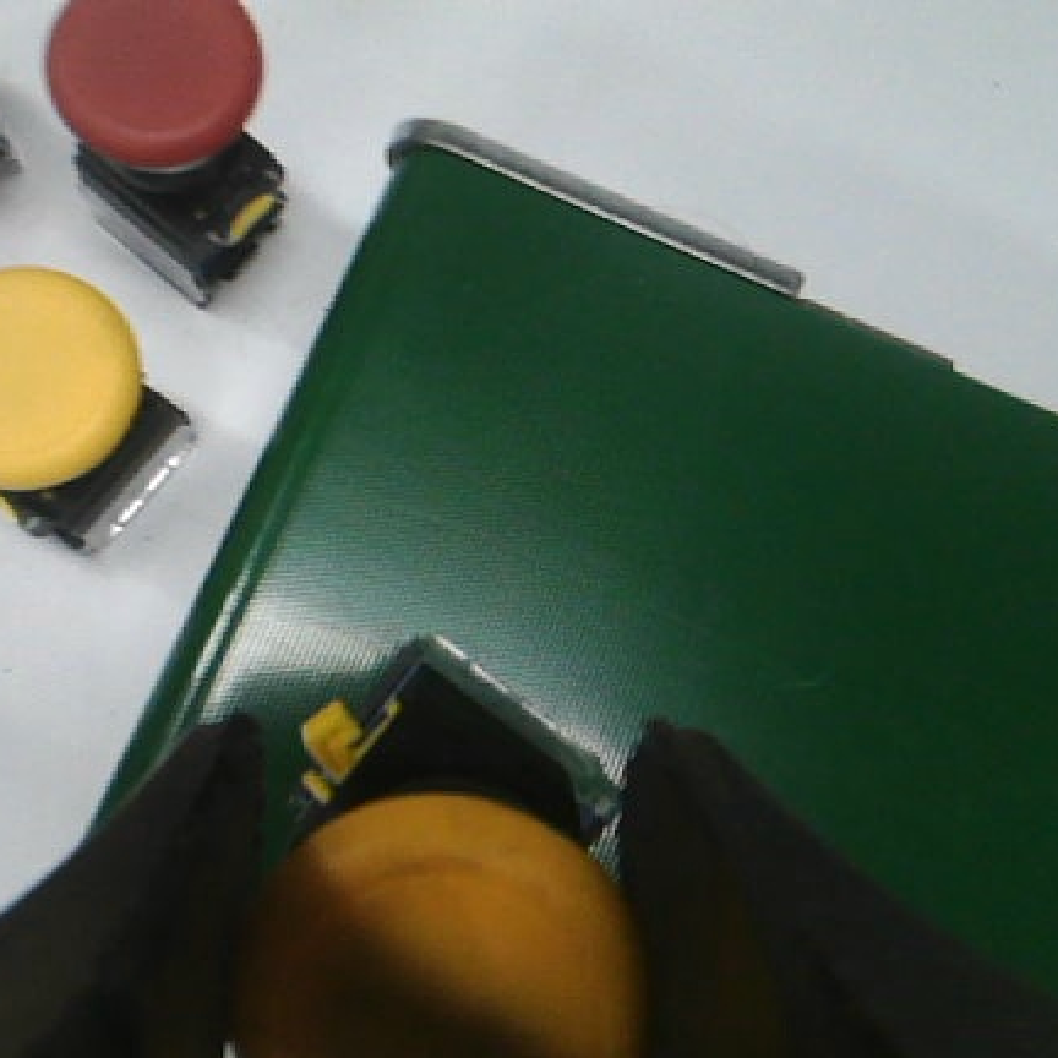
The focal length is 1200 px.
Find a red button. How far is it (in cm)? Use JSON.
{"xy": [157, 79], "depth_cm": 21.3}
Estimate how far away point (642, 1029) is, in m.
0.104
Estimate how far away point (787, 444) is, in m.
0.221
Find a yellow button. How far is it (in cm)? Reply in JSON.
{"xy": [20, 366], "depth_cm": 20.2}
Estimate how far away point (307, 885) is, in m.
0.102
